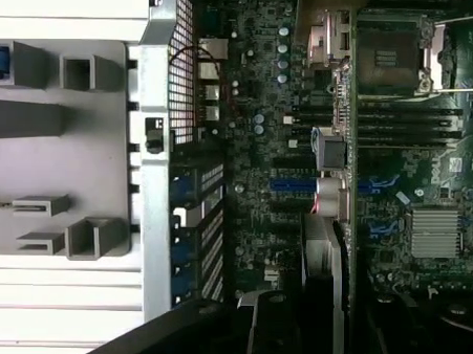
<question>How much is the width of the grey block at pixel (91, 238)? A rough figure will do.</question>
<answer>6 cm</answer>
